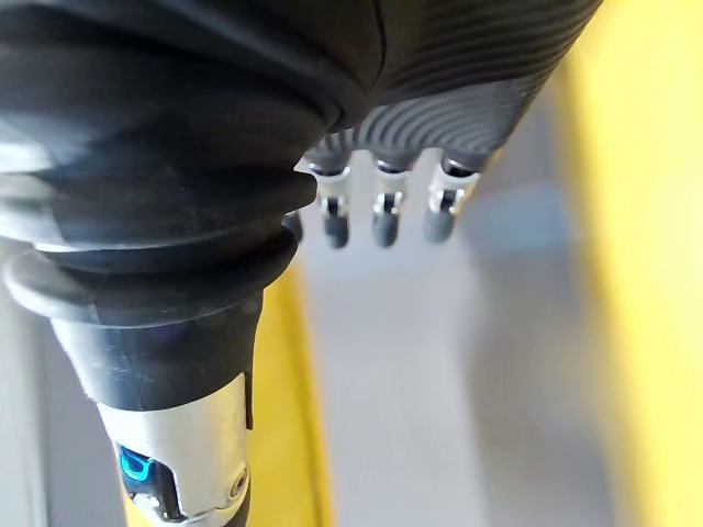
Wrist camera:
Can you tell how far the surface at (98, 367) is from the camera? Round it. About 6 centimetres
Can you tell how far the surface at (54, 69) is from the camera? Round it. About 4 centimetres
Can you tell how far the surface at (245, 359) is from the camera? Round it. About 7 centimetres
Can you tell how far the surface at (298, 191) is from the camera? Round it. About 7 centimetres
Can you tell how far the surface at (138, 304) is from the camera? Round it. About 5 centimetres
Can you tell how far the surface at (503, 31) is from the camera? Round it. About 7 centimetres
